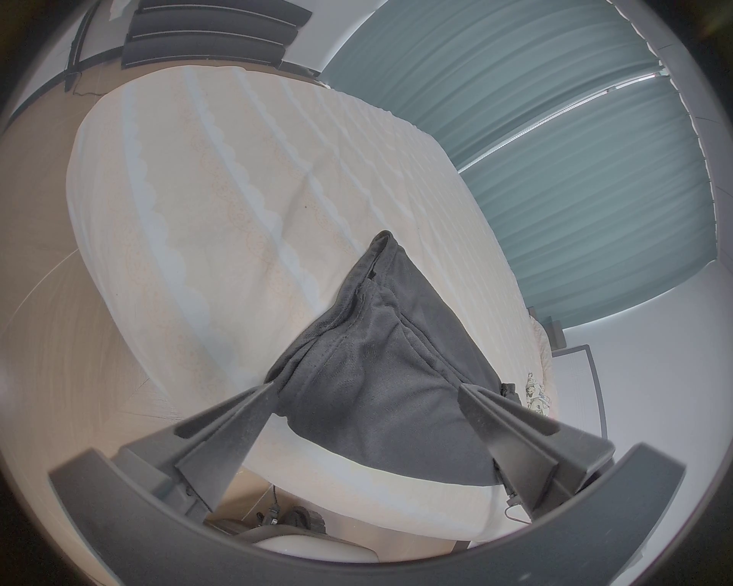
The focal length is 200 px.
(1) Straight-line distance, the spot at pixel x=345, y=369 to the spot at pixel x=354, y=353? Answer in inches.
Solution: 0.5 inches
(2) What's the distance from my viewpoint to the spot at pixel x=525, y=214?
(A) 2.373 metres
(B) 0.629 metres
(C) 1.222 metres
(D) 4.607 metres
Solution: (C)
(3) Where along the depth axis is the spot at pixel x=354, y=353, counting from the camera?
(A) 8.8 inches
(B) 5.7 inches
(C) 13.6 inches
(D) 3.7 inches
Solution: (B)
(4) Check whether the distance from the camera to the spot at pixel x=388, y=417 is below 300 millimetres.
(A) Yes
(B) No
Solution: (A)
